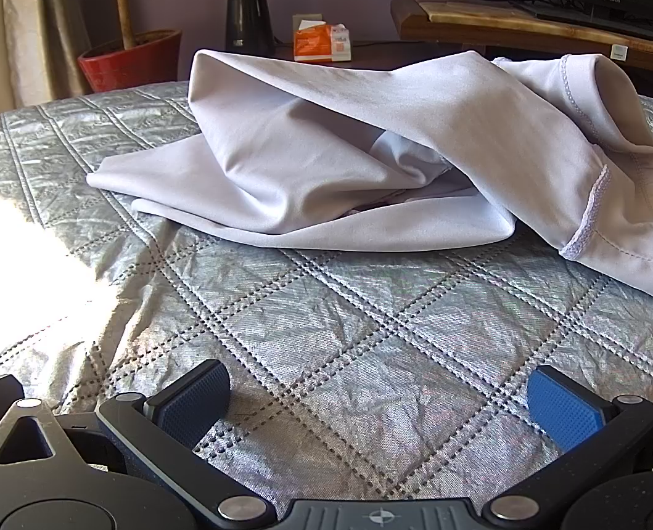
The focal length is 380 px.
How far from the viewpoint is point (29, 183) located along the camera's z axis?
27.9 cm

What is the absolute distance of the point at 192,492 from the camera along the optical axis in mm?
62

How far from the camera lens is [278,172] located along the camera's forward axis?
19.8 centimetres

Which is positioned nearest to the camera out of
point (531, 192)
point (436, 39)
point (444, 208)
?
point (531, 192)

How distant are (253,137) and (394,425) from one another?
0.15 meters

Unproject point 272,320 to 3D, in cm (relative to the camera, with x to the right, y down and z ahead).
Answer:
(-2.1, 2.1, 16.3)

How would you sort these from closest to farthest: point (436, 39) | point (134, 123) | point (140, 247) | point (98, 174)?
point (140, 247) < point (98, 174) < point (134, 123) < point (436, 39)

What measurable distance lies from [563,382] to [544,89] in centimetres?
13.1

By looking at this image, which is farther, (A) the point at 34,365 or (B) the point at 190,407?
(A) the point at 34,365

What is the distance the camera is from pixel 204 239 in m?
0.20

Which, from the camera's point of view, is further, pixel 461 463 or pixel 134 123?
pixel 134 123

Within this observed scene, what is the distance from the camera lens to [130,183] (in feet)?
0.78

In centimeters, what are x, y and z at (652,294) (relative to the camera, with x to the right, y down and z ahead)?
(13.6, 1.3, 14.3)

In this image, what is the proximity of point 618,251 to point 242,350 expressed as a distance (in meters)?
0.15

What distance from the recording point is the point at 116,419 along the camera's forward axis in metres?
0.08

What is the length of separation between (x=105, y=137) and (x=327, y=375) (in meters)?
0.30

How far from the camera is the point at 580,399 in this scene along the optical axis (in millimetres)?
91

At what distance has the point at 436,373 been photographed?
138 millimetres

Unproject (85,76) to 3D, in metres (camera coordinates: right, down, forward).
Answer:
(-0.571, -0.424, 0.815)

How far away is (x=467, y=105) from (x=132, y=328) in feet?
0.54

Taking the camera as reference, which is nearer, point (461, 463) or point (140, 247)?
point (461, 463)

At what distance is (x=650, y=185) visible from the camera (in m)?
0.17

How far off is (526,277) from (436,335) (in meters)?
0.05
